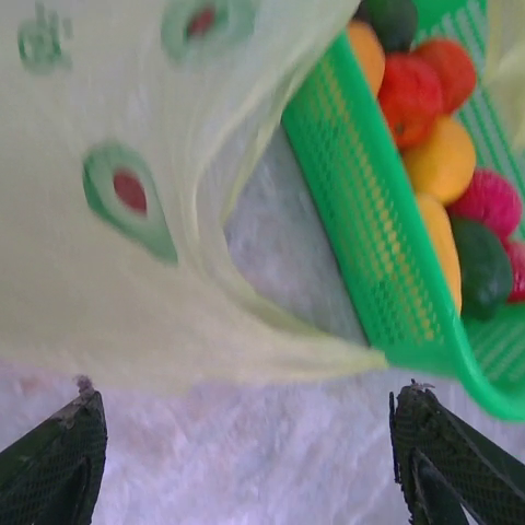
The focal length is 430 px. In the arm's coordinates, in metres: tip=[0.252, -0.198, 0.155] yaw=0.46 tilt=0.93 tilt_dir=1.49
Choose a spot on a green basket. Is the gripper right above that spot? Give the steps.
Green basket: at (387, 284)
Spot straight below the gripper: (82, 399)
Offset right in the picture ≈ 0.178 m
Offset up in the picture ≈ 0.071 m
Picture right, in the arm's axes = (cos(yaw), sin(yaw)) = (cos(0.46), sin(0.46)) = (0.896, 0.444)
Picture up, in the arm's axes = (-sin(yaw), cos(yaw)) = (-0.444, 0.896)
Move = offset right × picture right + offset up × picture up = 0.178 × (0.896, 0.444) + 0.071 × (-0.444, 0.896) = (0.128, 0.143) m
New position = tip + move = (0.252, -0.198) + (0.128, 0.143) = (0.380, -0.055) m
Length of the move = √(0.128² + 0.143²) = 0.192 m
Lined up (within 0.02 m)? 0.192 ≥ 0.02, so no
